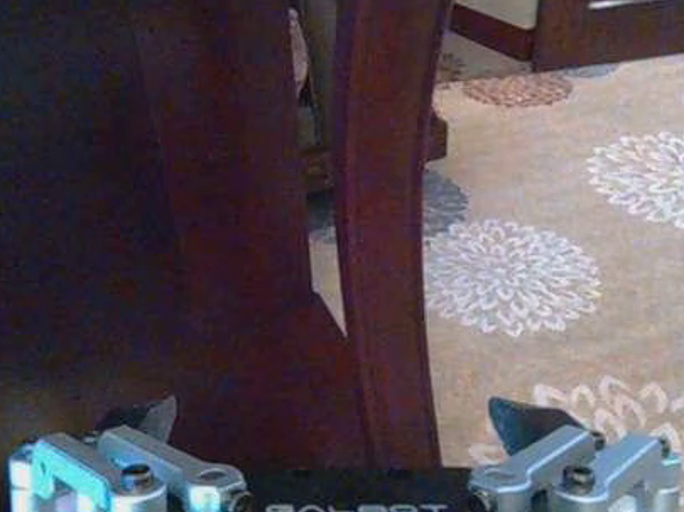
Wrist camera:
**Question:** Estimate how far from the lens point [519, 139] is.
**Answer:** Around 1.58 m.

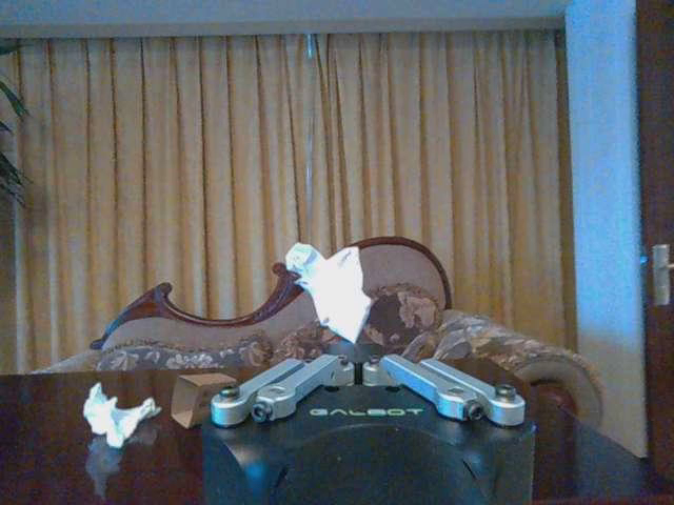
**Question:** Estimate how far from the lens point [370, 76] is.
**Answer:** Around 2.52 m.

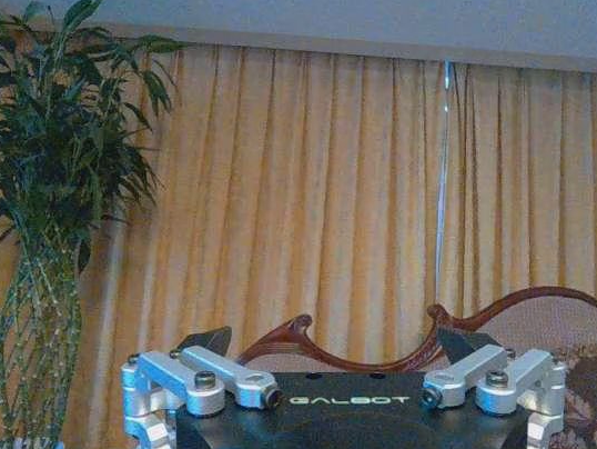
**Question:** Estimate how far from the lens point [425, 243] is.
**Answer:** Around 2.32 m.

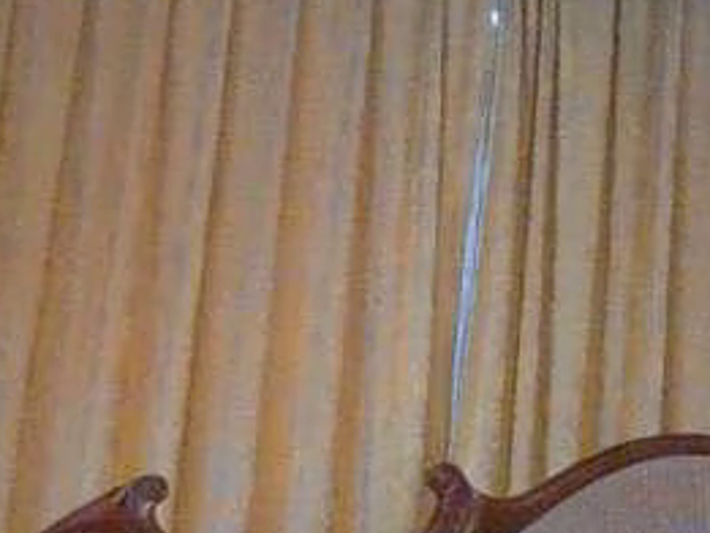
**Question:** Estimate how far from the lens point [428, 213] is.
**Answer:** Around 2.63 m.

